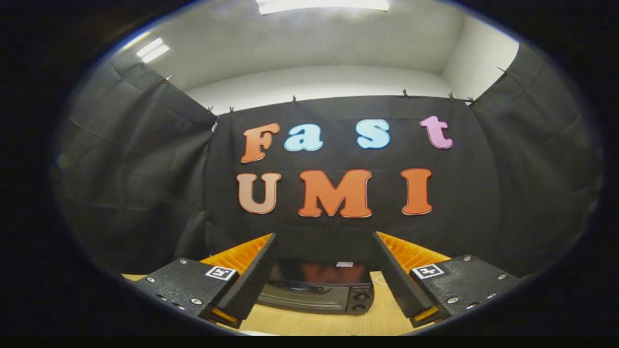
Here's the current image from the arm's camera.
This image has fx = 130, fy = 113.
Operator: Depth reading at the point at (432, 191)? Round it.
Robot: 50 cm
Operator: Is it the case that the point at (333, 126) lies farther from the camera than the point at (371, 90)? Write 1 for yes and 0 for no.
Robot: 0
Operator: How much distance separates the camera from the point at (267, 83)? Round it.
Robot: 108 cm
Operator: Give me the range from the camera to the point at (339, 154). Round it.
Robot: 74 cm
